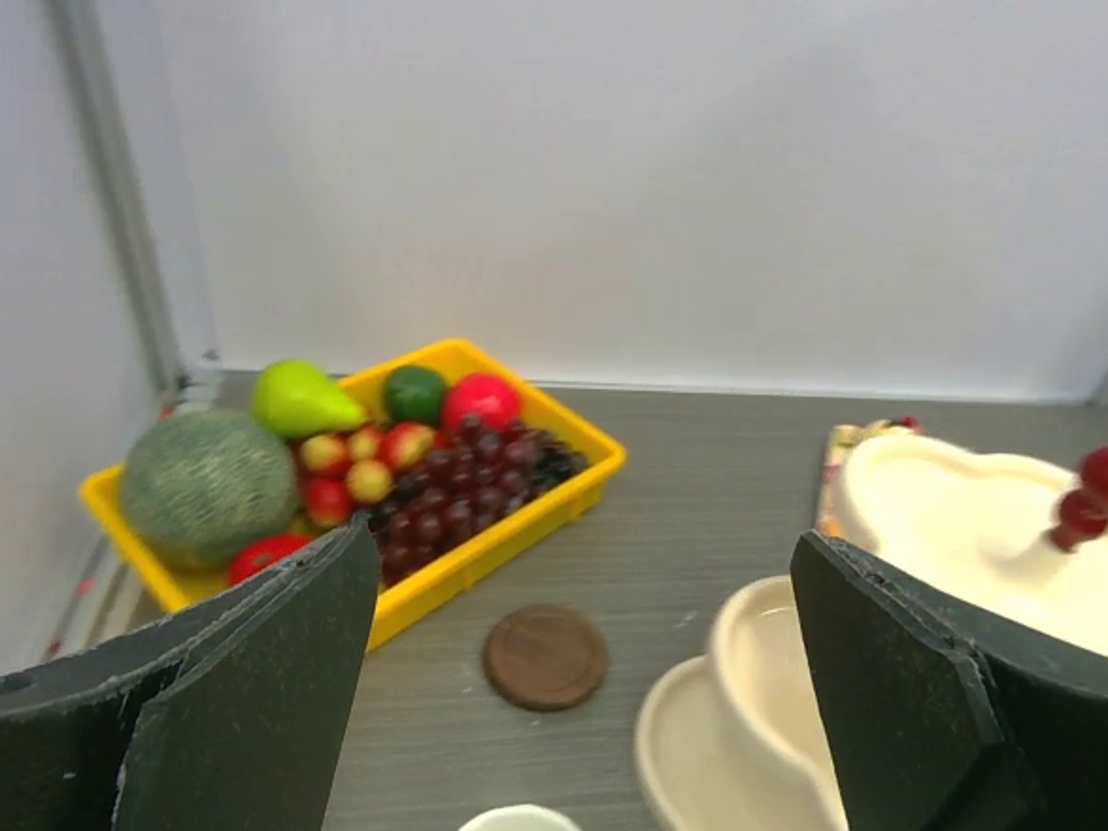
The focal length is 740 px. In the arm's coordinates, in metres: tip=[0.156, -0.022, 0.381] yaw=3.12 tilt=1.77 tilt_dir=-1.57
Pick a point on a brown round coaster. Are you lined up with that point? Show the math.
Brown round coaster: at (542, 652)
Where the gripper would land if lowered vertically: below the image
Offset right in the image ≈ 0.011 m
Offset up in the image ≈ 0.234 m
Image right, in the arm's axes = (cos(yaw), sin(yaw)) = (cos(3.12), sin(3.12)) = (-1.000, 0.022)
Image up, in the arm's axes = (-sin(yaw), cos(yaw)) = (-0.022, -1.000)
Move = offset right × image right + offset up × image up = 0.011 × (-1.000, 0.022) + 0.234 × (-0.022, -1.000) = (-0.016, -0.234) m
New position = tip + move = (0.156, -0.022) + (-0.016, -0.234) = (0.140, -0.256) m
Length of the move = √((-0.016)² + (-0.234)²) = 0.235 m
Lined up (within 0.02 m)? 0.235 ≥ 0.02, so no
